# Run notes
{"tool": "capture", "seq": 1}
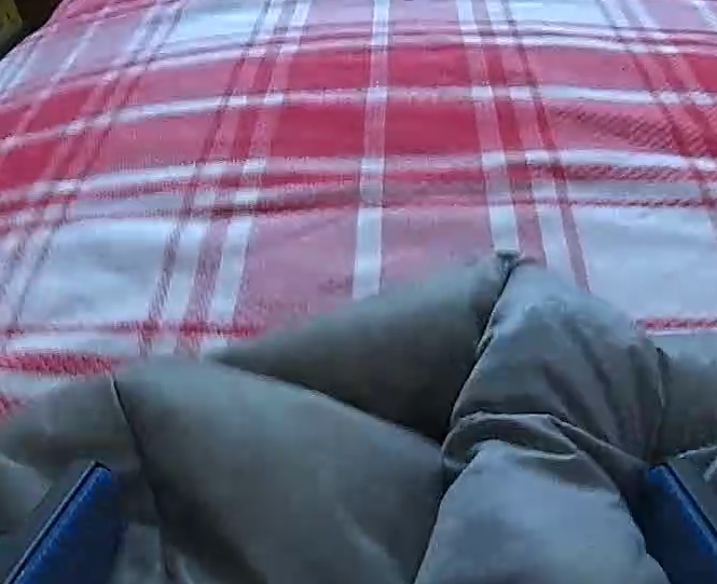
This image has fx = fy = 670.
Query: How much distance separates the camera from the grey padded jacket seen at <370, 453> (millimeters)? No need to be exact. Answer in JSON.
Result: {"answer_mm": 116}
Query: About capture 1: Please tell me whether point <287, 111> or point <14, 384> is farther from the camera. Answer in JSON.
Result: {"answer": "point <287, 111>"}
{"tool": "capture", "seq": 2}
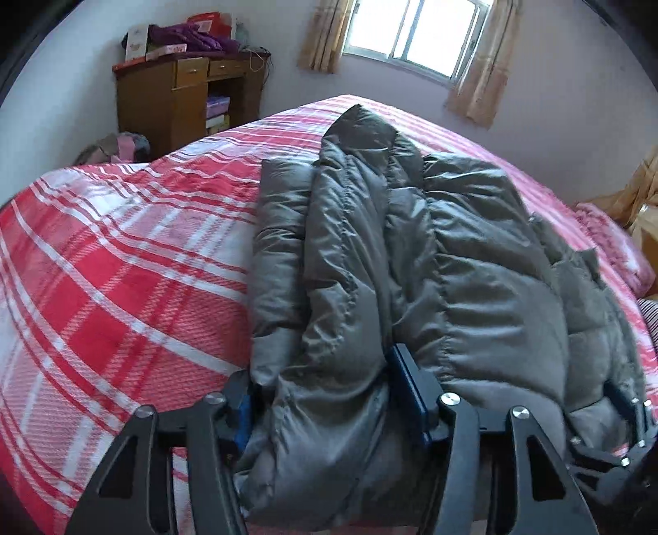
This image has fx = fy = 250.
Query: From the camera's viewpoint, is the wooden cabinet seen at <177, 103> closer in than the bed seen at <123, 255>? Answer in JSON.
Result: {"answer": false}
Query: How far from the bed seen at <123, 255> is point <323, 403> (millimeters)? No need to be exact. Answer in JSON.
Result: {"answer_mm": 171}
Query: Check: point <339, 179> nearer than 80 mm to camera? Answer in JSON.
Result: {"answer": false}
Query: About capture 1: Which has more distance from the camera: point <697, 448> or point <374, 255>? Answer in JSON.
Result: {"answer": "point <374, 255>"}
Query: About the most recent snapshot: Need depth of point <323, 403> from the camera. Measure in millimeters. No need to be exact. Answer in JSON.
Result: {"answer_mm": 90}
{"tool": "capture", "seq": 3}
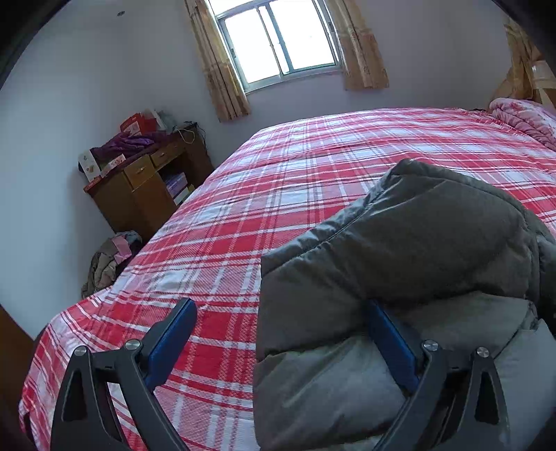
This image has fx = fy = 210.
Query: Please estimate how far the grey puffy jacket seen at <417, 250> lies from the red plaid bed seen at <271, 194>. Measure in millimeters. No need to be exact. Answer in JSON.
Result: {"answer_mm": 326}
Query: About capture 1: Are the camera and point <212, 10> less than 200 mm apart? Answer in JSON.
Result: {"answer": false}
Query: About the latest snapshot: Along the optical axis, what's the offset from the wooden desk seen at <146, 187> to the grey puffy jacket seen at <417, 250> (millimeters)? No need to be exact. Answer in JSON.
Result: {"answer_mm": -1211}
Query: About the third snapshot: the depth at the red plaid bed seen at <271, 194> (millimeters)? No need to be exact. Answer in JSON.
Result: {"answer_mm": 393}
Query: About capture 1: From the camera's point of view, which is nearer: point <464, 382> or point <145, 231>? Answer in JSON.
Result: {"answer": "point <464, 382>"}
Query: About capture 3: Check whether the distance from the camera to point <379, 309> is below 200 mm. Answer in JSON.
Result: {"answer": true}
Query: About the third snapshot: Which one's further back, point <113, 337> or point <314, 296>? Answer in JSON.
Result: {"answer": "point <113, 337>"}
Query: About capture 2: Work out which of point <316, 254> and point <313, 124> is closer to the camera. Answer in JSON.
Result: {"answer": "point <316, 254>"}
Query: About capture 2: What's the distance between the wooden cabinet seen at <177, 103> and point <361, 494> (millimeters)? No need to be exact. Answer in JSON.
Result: {"answer_mm": 1613}
